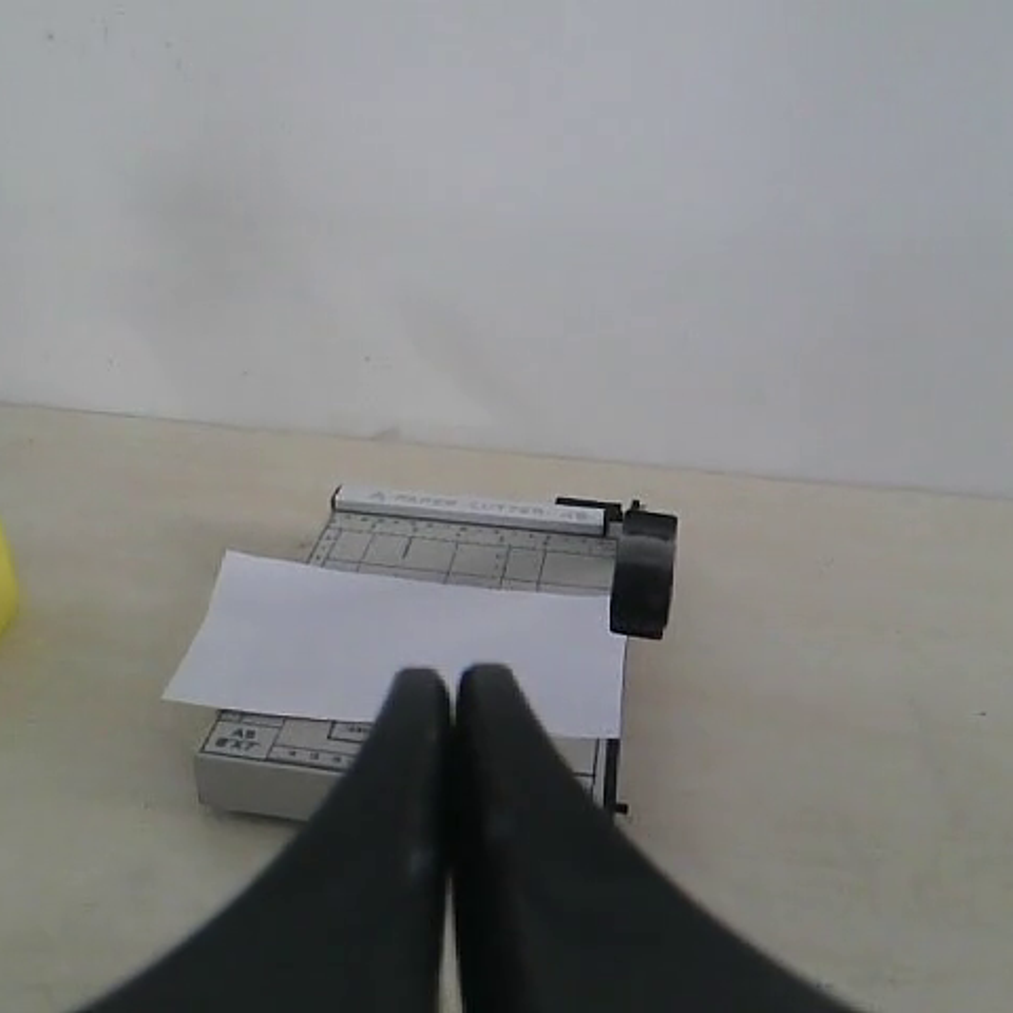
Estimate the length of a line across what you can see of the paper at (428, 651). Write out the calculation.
True span ≈ 20.9 cm
Opposite edges: (201, 628), (621, 672)
Span in pixels = √((621 − 201)² + (672 − 628)²) = 422 px
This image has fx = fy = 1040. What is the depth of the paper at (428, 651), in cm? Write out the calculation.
Depth = focal length × true span ÷ span in pixels = 1040 × 20.9 ÷ 422 = 51.5 cm
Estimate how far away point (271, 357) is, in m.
0.77
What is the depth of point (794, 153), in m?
0.61
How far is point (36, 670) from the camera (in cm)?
56.2
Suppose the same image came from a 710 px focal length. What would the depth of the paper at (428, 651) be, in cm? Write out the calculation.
Depth = focal length × true span ÷ span in pixels = 710 × 20.9 ÷ 422 = 35.2 cm
